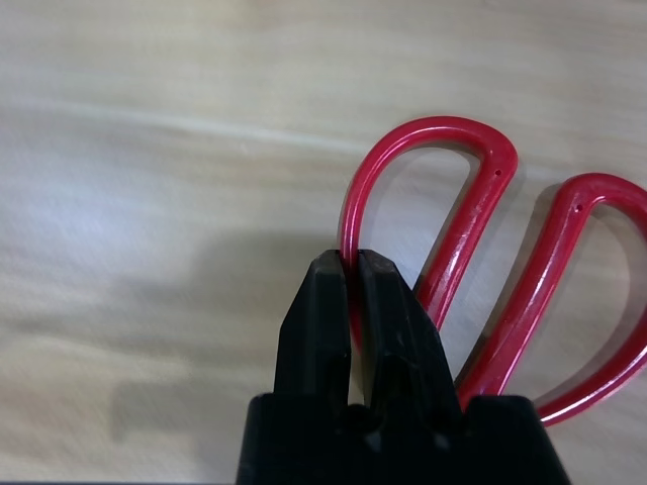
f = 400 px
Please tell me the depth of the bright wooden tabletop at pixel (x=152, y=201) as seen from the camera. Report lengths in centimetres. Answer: 12.7 centimetres
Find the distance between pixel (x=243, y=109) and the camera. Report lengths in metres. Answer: 0.130 metres
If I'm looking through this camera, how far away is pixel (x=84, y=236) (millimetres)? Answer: 126 millimetres
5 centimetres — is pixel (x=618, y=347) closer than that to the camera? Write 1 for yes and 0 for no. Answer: 0
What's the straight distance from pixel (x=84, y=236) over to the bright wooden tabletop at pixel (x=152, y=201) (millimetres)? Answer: 24 millimetres
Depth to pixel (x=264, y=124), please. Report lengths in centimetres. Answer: 12.9 centimetres
